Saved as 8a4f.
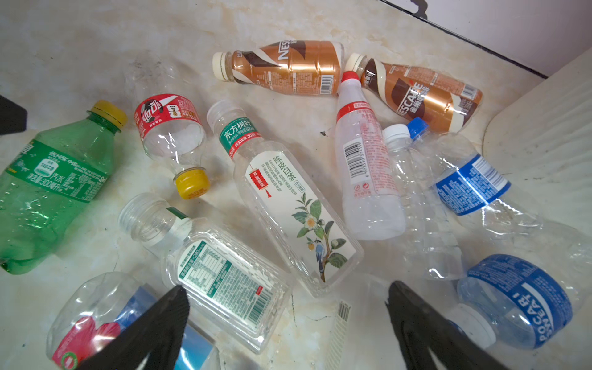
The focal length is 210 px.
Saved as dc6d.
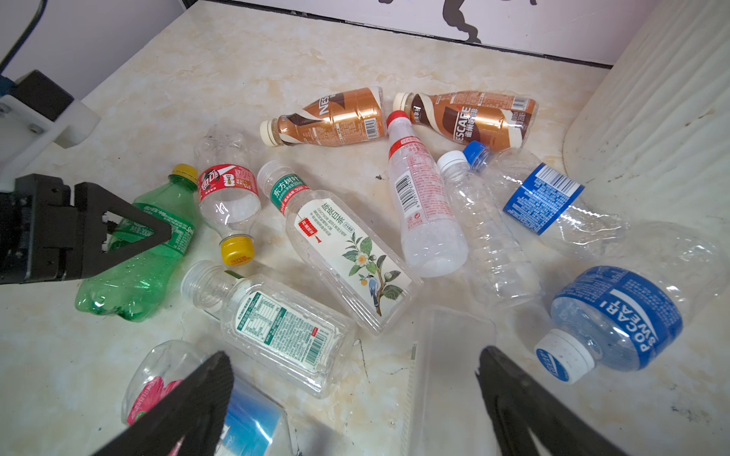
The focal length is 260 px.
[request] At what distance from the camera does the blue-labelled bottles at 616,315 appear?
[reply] approximately 7.2 inches
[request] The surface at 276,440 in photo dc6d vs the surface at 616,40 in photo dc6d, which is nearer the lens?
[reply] the surface at 276,440 in photo dc6d
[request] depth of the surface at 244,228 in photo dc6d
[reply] approximately 11.0 inches
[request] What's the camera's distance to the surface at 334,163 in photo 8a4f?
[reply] approximately 10.5 inches
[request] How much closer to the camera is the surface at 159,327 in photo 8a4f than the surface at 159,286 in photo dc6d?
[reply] 7.3 inches
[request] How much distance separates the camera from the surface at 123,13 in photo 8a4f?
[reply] approximately 12.5 inches
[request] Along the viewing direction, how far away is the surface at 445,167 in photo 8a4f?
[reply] approximately 9.1 inches
